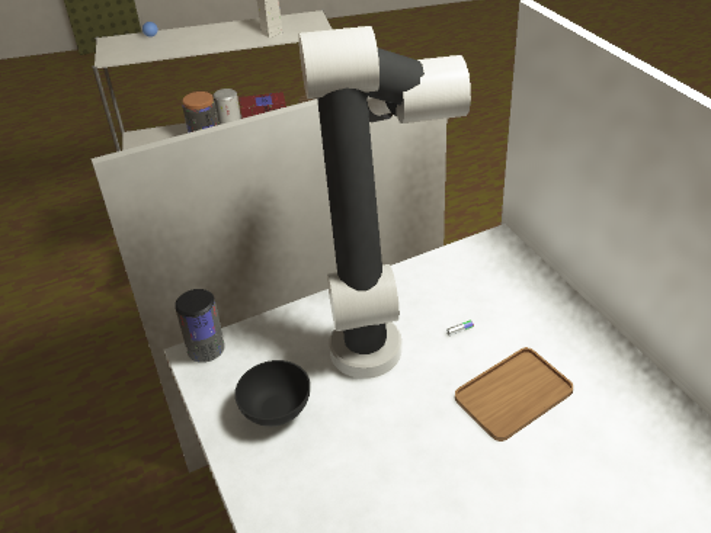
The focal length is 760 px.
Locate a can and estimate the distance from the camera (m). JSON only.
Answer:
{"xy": [199, 324], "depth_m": 1.309}

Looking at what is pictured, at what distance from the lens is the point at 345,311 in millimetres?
1233

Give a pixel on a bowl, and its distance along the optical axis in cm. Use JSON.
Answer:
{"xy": [272, 392], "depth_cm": 130.7}

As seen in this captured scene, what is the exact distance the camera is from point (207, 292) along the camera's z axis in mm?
1329

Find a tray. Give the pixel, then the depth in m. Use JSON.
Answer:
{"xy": [513, 394], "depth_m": 1.276}

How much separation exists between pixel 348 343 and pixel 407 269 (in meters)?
0.269

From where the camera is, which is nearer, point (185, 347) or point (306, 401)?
point (306, 401)

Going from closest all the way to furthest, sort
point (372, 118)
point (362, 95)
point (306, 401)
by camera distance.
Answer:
point (362, 95) → point (306, 401) → point (372, 118)

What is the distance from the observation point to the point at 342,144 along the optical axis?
3.701 feet

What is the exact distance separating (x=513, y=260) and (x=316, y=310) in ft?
1.354

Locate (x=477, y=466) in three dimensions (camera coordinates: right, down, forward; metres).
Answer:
(0.188, 0.306, 1.181)

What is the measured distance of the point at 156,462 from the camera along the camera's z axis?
6.910ft

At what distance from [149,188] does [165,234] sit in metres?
0.121

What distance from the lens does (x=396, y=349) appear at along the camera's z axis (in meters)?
1.324

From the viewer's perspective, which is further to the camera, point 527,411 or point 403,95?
point 527,411

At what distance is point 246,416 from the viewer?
4.023 feet

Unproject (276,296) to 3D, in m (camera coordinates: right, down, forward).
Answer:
(-0.186, 0.072, 1.840)

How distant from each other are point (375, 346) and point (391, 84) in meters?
0.452

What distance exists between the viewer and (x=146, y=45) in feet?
6.572

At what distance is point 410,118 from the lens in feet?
3.802
